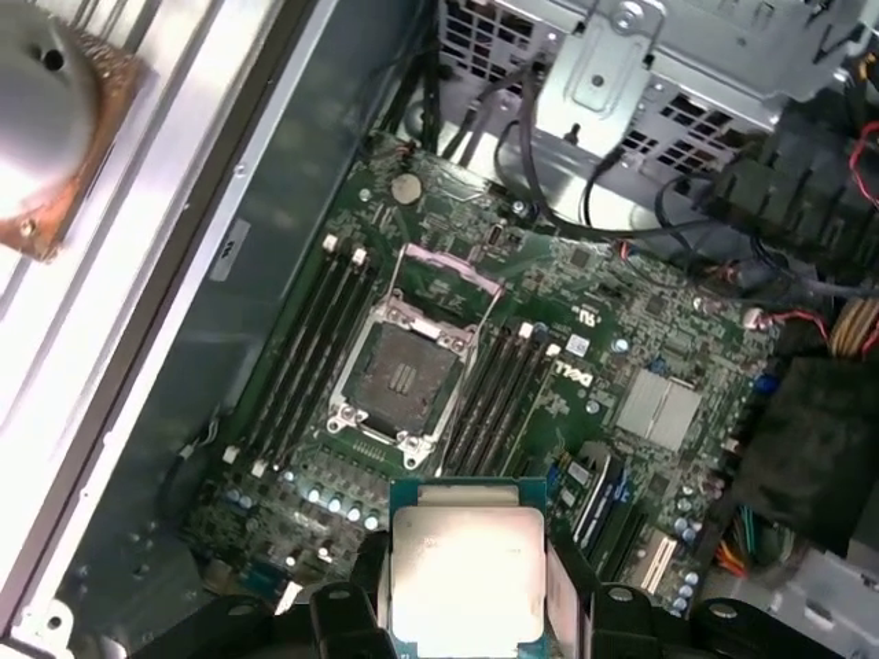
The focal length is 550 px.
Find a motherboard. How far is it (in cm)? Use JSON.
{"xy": [449, 339], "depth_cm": 35.4}
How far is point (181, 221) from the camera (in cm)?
20.7
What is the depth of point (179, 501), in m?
0.327
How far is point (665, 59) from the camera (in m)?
0.283
